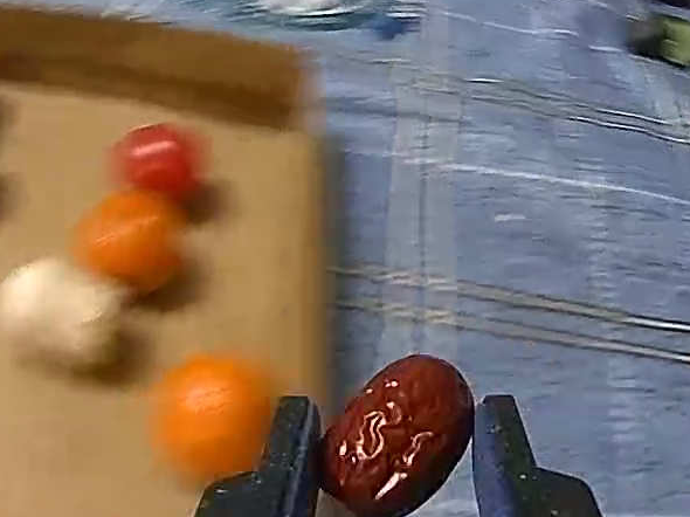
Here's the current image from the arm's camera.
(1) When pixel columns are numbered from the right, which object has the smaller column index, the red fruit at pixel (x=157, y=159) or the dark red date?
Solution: the dark red date
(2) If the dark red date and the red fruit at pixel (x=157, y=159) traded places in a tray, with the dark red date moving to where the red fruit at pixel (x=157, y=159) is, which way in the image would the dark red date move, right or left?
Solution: left
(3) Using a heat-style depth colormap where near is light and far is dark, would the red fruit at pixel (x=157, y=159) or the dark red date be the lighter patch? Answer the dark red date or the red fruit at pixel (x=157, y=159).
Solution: the dark red date
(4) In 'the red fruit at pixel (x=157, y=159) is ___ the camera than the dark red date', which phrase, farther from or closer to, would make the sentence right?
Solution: farther from
